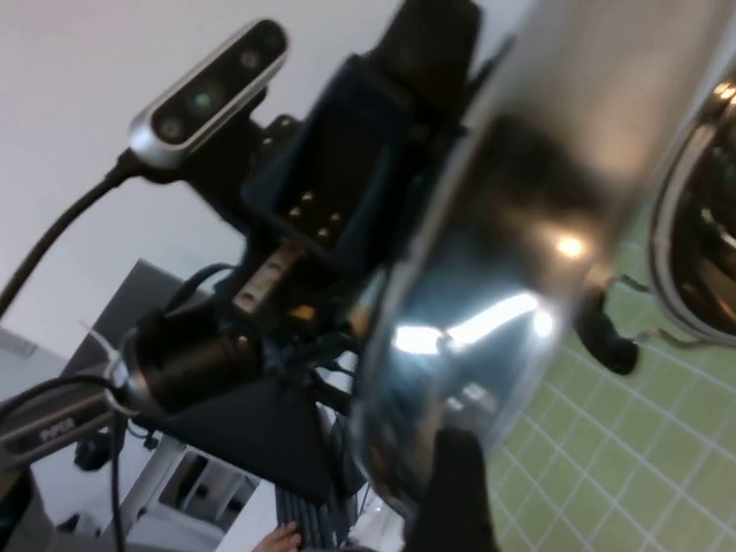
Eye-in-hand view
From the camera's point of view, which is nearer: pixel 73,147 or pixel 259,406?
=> pixel 259,406
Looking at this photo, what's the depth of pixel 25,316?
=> 49.8 inches
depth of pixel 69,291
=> 49.8 inches
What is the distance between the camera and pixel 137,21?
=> 44.1 inches
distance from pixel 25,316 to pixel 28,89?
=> 15.8 inches
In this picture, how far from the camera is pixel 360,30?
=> 46.9 inches
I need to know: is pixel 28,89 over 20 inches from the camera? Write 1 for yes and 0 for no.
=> 1
